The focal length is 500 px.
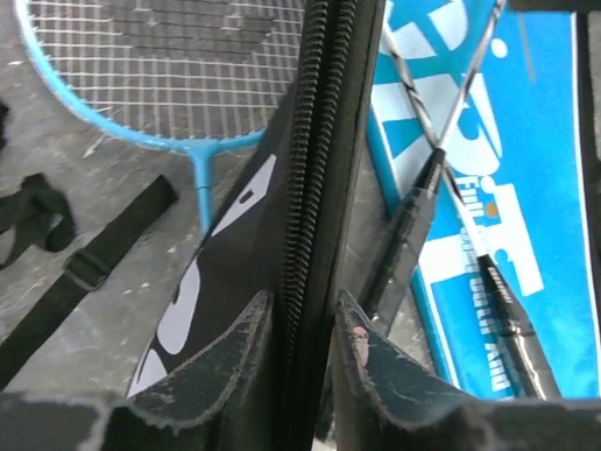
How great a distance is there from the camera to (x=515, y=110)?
0.392 metres

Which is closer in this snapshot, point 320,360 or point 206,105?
point 320,360

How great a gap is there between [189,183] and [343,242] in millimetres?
219

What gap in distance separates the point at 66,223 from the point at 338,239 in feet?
0.723

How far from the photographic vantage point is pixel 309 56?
11.3 centimetres

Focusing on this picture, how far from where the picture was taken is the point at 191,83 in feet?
1.036

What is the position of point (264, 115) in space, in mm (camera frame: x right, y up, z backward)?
(-23, 70, -324)

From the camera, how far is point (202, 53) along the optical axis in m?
0.323

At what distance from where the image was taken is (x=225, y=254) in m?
0.184

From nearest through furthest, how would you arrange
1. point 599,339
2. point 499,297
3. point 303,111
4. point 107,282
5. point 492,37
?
point 303,111, point 107,282, point 499,297, point 599,339, point 492,37

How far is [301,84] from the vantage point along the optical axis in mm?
114

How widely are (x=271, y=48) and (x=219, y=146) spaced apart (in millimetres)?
83

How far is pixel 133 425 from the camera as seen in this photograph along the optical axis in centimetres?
3.9

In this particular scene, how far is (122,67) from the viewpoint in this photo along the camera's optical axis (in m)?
0.306

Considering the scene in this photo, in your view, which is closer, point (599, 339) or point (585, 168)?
point (599, 339)

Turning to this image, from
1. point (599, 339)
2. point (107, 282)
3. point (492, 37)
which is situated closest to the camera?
point (107, 282)

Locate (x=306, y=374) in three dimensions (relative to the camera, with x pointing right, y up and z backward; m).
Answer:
(0.002, -0.036, -0.122)

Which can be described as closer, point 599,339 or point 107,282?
point 107,282

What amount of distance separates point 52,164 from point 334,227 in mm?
242

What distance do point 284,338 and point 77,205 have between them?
0.729ft

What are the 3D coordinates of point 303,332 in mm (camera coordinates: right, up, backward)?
(1, -26, -120)

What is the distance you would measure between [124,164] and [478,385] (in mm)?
270

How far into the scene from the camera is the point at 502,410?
1.32 inches
